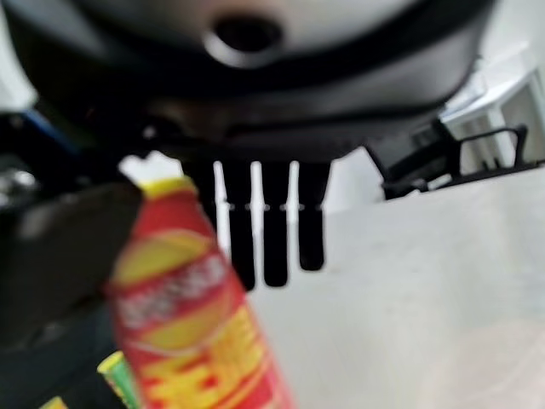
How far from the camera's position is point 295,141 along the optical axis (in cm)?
6.5

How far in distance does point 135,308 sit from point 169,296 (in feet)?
0.04

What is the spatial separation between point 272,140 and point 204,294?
0.200 ft

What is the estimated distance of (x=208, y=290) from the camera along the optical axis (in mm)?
93

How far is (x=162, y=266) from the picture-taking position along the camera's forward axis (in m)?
0.09

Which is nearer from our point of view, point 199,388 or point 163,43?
point 163,43

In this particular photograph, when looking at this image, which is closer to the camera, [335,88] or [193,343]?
[335,88]

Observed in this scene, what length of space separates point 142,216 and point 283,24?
0.242ft

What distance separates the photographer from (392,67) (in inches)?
1.73

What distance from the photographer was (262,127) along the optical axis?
5.6 centimetres

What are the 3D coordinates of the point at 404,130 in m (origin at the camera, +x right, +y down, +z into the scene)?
(0.031, -0.019, 0.059)

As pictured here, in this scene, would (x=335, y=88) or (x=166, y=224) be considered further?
(x=166, y=224)

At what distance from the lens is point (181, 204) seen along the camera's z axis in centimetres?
9.8

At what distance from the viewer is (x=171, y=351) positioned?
0.09m

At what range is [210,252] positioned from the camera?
9.7cm

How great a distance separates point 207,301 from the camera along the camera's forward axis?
9.3 cm

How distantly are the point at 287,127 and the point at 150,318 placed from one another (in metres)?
0.08

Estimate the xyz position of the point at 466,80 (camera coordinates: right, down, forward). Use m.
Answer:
(0.039, -0.027, 0.051)

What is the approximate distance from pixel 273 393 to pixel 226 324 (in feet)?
0.11

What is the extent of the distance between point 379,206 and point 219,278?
534 mm

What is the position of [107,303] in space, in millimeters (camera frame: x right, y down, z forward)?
(-56, 31, 87)
